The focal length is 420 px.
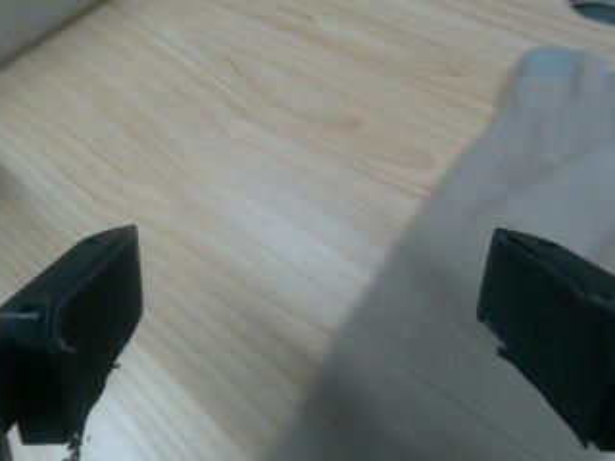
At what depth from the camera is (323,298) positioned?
172 millimetres

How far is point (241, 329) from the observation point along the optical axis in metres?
0.17

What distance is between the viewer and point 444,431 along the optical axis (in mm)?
147

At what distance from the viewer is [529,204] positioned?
19.1 cm

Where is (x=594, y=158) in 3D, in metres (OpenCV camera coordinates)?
(0.130, -0.033, 0.202)

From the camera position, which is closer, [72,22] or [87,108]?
[87,108]

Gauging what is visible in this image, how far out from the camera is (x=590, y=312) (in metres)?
0.07

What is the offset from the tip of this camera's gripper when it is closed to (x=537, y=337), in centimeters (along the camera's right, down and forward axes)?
(4.5, 1.4, -3.0)

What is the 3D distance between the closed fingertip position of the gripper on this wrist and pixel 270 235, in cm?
7.7

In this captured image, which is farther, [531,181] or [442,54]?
[442,54]

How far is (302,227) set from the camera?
0.620 feet

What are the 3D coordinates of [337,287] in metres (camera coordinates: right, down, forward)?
(0.012, 0.023, 0.174)

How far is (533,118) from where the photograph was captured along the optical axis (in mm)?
212

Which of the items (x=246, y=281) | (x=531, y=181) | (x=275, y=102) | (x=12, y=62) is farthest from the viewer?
(x=12, y=62)

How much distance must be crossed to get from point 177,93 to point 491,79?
17.3cm

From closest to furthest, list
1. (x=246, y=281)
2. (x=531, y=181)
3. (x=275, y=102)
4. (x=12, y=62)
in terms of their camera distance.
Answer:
1. (x=246, y=281)
2. (x=531, y=181)
3. (x=275, y=102)
4. (x=12, y=62)

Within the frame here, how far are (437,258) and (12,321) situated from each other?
0.512 ft

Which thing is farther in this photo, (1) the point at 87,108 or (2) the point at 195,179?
(1) the point at 87,108

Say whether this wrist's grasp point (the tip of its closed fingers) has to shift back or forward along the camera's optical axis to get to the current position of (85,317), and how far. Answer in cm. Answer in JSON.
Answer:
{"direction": "back", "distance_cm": 4.5}

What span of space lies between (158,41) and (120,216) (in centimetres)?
13.4

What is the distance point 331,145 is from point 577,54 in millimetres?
131

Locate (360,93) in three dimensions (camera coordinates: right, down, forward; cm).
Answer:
(2.8, -7.5, 23.0)

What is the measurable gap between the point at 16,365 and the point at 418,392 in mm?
131

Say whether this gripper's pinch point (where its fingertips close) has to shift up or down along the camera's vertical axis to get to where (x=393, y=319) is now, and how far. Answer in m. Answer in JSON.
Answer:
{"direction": "down", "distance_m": 0.028}

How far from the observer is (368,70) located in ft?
0.79

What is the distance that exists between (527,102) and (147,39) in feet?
0.74

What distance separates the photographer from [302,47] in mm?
253
